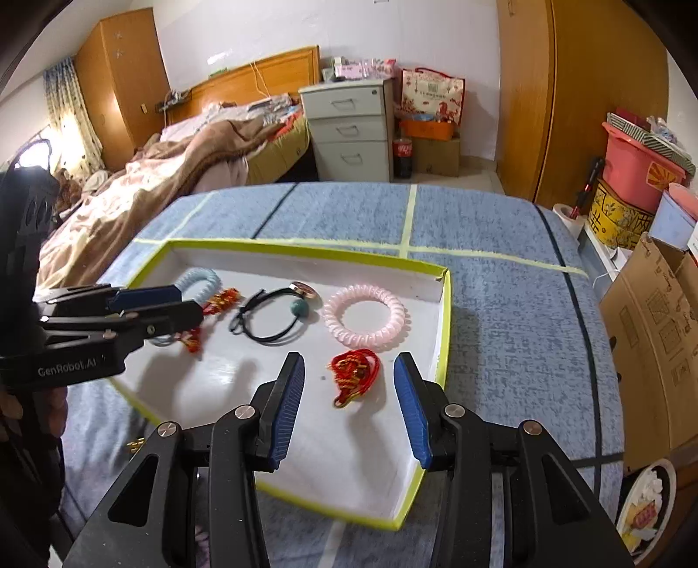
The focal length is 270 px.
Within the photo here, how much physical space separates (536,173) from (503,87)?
742mm

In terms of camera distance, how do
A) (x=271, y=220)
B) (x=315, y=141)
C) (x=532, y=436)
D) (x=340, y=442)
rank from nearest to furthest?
(x=532, y=436)
(x=340, y=442)
(x=271, y=220)
(x=315, y=141)

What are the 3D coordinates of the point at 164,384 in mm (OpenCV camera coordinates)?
(-140, 70, 163)

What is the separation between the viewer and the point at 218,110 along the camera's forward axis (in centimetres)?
133.8

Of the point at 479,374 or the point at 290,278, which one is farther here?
the point at 290,278

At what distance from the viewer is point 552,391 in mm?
125

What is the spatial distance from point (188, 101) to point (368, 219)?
2.286m

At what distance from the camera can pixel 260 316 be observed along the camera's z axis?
195 mm

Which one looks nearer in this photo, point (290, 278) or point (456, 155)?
point (290, 278)

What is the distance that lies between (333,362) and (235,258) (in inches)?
5.26

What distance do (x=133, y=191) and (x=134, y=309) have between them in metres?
1.100

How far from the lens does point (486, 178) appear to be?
1.349m

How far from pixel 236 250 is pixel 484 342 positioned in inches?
8.25

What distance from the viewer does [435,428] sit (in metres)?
0.071

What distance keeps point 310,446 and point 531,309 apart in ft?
0.585

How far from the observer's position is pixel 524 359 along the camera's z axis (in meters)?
0.144

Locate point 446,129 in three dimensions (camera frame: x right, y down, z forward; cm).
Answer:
(52.8, -87.5, 117.3)

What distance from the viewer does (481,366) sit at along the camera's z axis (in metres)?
0.148

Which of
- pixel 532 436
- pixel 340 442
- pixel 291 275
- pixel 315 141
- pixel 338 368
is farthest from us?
pixel 315 141

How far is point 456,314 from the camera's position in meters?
0.178

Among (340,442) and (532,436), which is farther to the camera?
(340,442)

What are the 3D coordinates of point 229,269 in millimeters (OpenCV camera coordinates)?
(-111, -22, 235)

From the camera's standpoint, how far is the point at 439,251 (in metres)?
0.221
